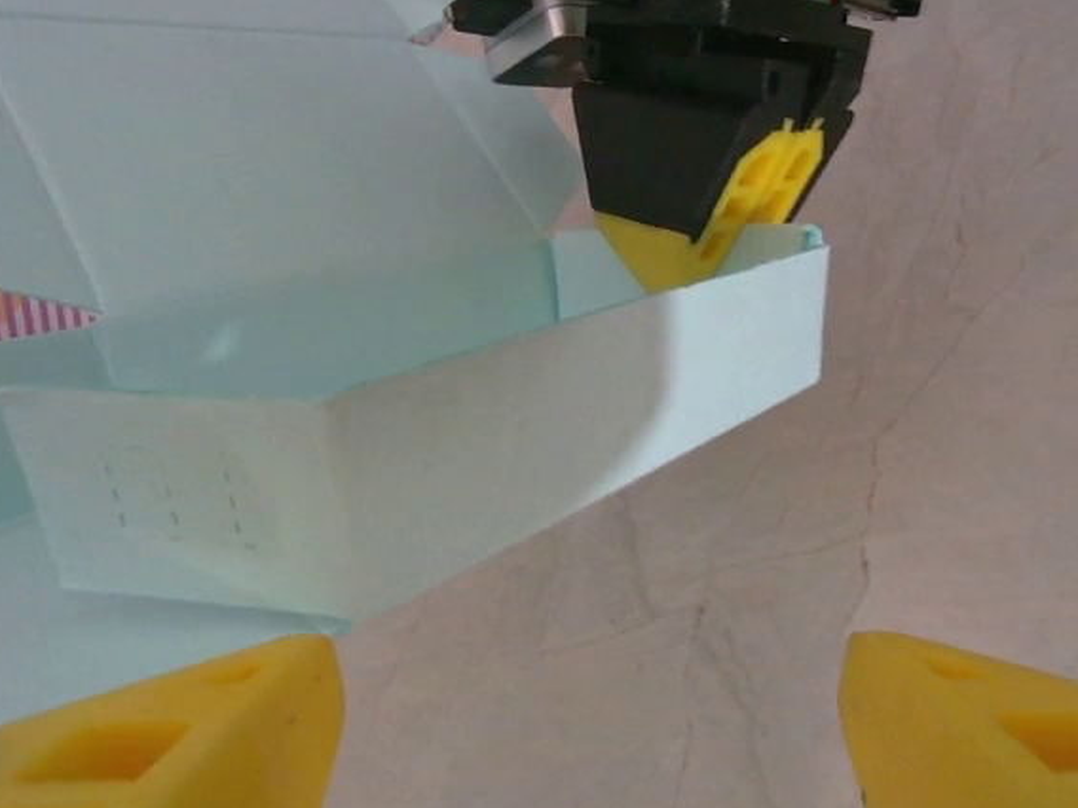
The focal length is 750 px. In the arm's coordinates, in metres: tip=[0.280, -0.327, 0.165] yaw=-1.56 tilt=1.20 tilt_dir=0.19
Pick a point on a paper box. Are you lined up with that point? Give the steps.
Paper box: pixel (211, 152)
Going straight down, the gripper lands: below the picture
Offset right in the picture ≈ -0.103 m
Offset up in the picture ≈ 0.152 m
Picture right, in the arm's axes = (cos(yaw), sin(yaw)) = (cos(-1.56), sin(-1.56)) = (0.011, -1.000)
Picture up, in the arm's axes = (-sin(yaw), cos(yaw)) = (1.000, 0.011)
Move = offset right * picture right + offset up * picture up = -0.103 * (0.011, -1.000) + 0.152 * (1.000, 0.011) = (0.151, 0.105) m
Goal = tip + move = (0.280, -0.327) + (0.151, 0.105) = (0.431, -0.222) m
Distance to move = sqrt(0.151^2 + 0.105^2) = 0.184 m
Lined up (within 0.02 m)? 0.184 >= 0.02, so no
